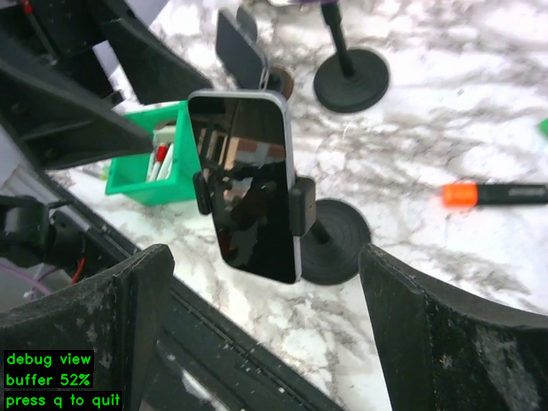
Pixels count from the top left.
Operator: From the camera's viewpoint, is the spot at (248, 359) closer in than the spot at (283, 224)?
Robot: No.
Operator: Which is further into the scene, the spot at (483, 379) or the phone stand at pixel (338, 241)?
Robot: The phone stand at pixel (338, 241).
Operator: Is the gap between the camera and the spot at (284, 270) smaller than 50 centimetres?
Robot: Yes.
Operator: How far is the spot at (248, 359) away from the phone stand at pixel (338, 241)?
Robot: Around 18.6 centimetres.
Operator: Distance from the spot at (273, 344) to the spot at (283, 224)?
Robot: Around 24.2 centimetres.
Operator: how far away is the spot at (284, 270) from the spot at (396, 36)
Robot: Around 44.2 centimetres.
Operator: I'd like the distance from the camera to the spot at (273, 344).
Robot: Around 41.2 centimetres.
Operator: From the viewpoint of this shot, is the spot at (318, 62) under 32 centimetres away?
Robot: No.
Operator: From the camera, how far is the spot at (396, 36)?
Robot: Around 51.2 centimetres.
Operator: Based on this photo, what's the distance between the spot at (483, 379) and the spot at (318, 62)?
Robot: Around 55.3 centimetres.
